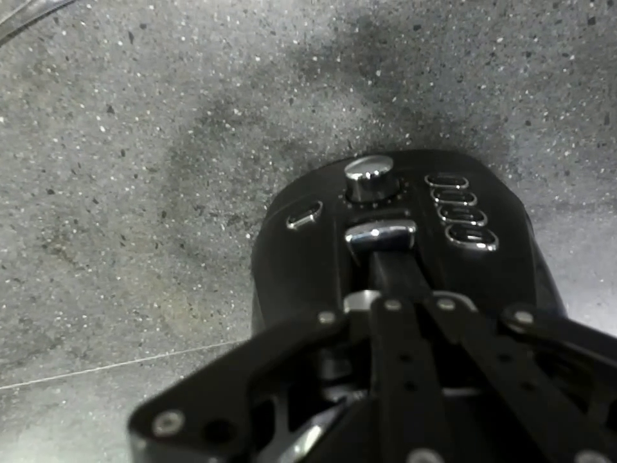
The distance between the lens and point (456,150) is 283 millimeters.
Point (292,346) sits 107 millimeters from the camera.
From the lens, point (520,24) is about 248 millimeters away.
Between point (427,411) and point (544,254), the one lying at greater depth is point (544,254).
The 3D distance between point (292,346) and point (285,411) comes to 16 millimeters.
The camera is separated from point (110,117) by 275 millimeters.
